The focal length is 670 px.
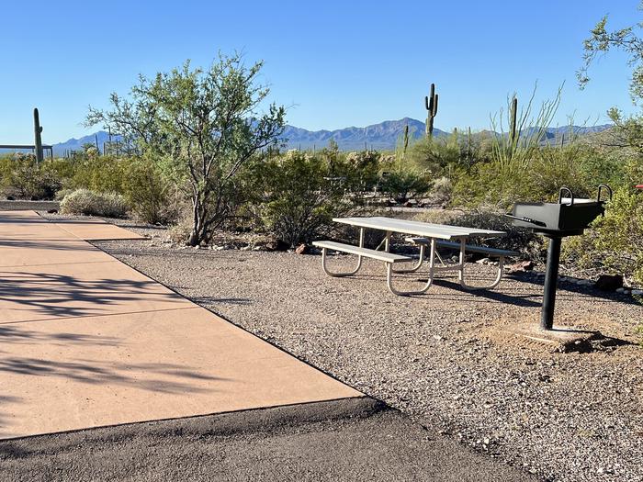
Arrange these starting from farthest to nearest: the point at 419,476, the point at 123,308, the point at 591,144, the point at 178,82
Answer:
the point at 591,144, the point at 178,82, the point at 123,308, the point at 419,476

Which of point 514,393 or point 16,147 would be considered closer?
point 514,393

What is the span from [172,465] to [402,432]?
1342mm

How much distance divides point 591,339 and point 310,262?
5542 mm

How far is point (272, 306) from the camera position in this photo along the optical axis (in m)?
7.23

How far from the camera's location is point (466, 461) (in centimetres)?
357

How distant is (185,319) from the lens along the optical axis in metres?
6.45

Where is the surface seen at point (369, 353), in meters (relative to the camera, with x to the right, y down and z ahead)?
(0.40, 0.93, 5.50)

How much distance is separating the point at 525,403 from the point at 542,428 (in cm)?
42

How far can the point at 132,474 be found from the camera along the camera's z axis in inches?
131

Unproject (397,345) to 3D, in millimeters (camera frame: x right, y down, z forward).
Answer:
(657, 907, 5781)

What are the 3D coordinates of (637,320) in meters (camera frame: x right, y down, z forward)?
(3.24, 0.82, 6.85)

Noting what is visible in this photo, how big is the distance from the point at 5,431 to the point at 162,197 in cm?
1283

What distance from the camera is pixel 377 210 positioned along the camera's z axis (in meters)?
13.4

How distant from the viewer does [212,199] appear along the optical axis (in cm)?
1266

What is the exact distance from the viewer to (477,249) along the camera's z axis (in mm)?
8789

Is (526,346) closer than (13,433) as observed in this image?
No

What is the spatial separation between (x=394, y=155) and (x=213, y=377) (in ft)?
128

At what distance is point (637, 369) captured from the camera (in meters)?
5.20

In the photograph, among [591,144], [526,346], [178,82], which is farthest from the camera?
[591,144]

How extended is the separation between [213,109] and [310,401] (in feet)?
26.9

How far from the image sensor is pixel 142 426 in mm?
3865

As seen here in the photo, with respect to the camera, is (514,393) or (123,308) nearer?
(514,393)
